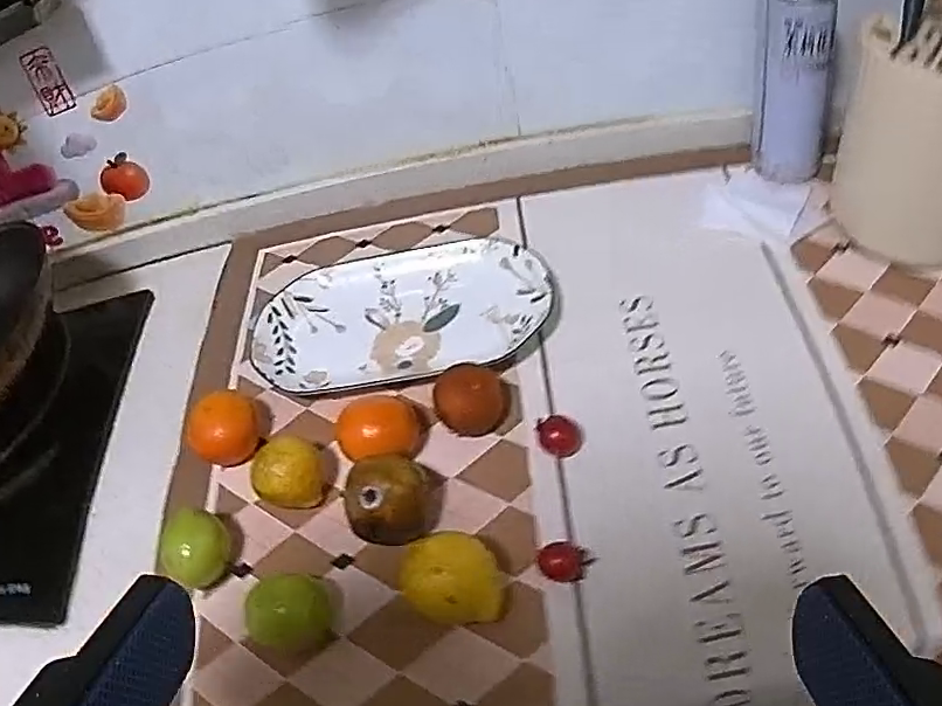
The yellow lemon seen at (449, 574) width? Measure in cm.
6.6cm

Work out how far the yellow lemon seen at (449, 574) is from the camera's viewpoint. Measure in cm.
43.7cm

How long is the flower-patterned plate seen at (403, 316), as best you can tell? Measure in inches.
11.0in

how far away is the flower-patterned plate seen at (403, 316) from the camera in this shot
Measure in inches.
25.7in

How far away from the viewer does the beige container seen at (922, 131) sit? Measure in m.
0.494m

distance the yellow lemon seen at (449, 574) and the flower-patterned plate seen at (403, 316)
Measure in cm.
28.3cm

